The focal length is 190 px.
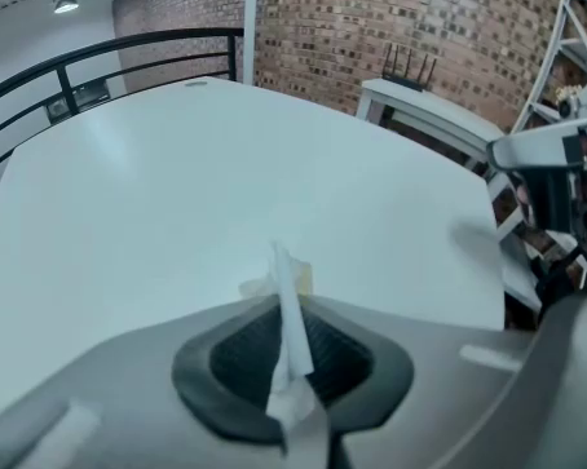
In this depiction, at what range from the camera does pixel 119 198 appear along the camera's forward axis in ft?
0.493

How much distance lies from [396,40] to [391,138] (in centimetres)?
123.1

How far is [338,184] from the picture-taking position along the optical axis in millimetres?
201

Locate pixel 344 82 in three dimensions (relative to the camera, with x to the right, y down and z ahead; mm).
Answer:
(398, -1093, 1139)

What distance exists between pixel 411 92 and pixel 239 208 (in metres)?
1.108

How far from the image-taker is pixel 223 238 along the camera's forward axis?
0.146m

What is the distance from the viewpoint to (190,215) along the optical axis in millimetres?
154

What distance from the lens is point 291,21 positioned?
94.5cm

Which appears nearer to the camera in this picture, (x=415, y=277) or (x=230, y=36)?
(x=415, y=277)

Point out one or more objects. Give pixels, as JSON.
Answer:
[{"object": "tissue", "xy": [287, 326]}]

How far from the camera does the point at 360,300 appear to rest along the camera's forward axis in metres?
0.130

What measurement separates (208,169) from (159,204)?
66mm

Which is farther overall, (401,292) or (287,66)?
(287,66)

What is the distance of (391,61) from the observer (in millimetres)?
885

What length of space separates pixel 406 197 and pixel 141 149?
34.1cm

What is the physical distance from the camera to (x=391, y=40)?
79.1 centimetres

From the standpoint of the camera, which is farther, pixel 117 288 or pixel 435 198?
pixel 435 198

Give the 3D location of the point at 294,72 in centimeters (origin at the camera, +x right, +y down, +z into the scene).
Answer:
(2.8, -131.3, 126.1)
